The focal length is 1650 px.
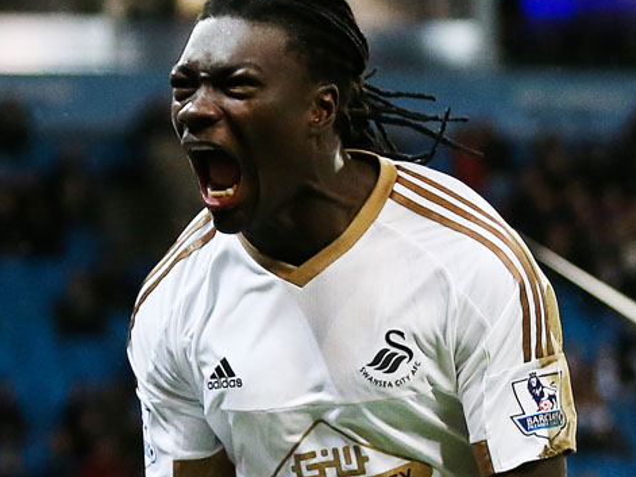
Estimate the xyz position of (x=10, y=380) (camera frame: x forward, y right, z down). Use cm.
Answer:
(1393, -261, 120)

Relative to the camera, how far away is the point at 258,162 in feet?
10.4

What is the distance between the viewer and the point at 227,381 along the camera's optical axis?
343 cm

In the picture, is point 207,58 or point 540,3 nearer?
point 207,58

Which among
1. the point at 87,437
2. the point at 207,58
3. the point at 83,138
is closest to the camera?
the point at 207,58

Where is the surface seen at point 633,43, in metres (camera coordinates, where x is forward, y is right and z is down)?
(17.69, 3.38, -2.08)

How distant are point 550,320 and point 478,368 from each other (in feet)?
0.59

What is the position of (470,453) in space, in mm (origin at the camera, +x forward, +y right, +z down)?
(3400, 314, 442)

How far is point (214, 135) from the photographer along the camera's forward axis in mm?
3090

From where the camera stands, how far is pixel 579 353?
42.9ft

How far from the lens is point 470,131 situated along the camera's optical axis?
591 inches

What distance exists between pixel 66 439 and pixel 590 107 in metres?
7.35

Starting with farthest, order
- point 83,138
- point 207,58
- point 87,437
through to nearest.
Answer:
point 83,138 → point 87,437 → point 207,58

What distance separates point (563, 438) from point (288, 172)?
0.76 meters

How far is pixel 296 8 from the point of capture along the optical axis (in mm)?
3239

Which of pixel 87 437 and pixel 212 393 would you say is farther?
pixel 87 437

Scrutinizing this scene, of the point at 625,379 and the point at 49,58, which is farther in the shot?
the point at 49,58

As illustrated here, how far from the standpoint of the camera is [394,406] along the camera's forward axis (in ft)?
10.9

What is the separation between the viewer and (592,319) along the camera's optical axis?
46.5 ft

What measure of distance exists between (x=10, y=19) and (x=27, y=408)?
5.69 m

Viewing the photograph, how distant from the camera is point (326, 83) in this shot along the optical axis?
328 cm

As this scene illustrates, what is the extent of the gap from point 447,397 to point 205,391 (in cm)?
52

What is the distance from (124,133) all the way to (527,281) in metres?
13.7
